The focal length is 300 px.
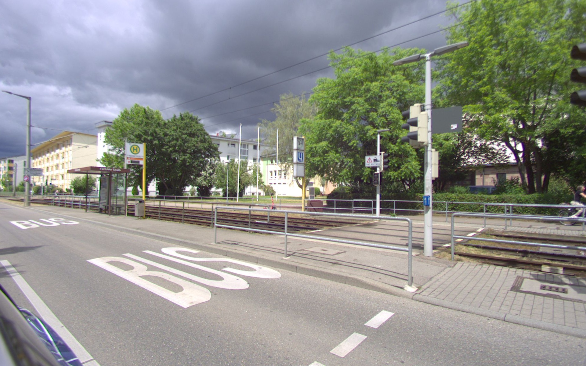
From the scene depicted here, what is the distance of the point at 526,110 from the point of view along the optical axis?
48.1 ft

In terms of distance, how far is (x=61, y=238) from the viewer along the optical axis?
363 inches

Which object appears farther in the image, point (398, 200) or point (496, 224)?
point (398, 200)

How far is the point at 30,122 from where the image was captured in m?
27.4

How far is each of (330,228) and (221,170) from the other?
27479 mm

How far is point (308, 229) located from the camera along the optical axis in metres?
11.7

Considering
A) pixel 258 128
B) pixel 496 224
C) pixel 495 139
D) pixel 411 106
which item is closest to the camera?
pixel 411 106

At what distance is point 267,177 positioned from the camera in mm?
69462

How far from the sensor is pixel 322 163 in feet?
60.2

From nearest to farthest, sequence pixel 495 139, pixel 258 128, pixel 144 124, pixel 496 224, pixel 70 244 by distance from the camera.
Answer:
pixel 70 244 → pixel 496 224 → pixel 495 139 → pixel 144 124 → pixel 258 128

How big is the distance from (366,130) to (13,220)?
1874cm

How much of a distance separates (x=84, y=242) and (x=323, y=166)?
1345 centimetres

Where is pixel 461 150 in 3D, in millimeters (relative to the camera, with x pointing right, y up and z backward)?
(11322, 1990, -19948)

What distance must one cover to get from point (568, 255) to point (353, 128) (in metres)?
11.9

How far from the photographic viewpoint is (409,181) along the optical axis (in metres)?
18.9

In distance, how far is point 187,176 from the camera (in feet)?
139

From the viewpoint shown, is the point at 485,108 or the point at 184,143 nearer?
the point at 485,108

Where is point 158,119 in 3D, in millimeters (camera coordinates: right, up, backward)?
(-18688, 8749, -43827)

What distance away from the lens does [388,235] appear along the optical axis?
31.0 ft

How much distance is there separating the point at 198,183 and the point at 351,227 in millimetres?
30660

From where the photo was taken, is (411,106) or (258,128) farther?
(258,128)

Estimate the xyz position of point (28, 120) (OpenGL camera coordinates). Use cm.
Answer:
(-2337, 539, -2734)

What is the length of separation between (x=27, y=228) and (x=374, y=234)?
1297 centimetres
